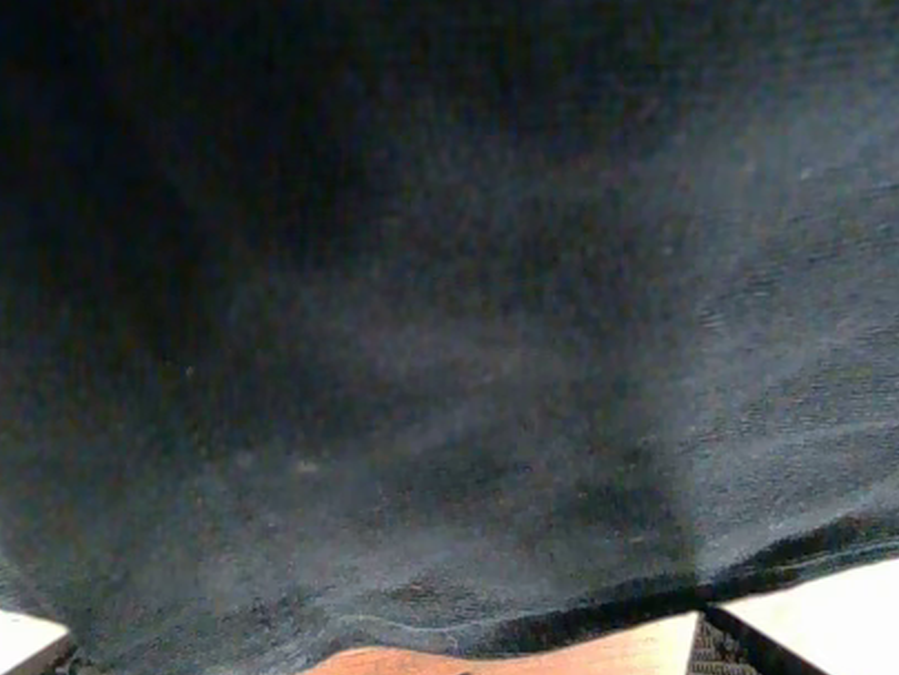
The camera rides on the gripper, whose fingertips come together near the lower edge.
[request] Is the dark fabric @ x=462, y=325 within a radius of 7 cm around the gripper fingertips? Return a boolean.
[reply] true
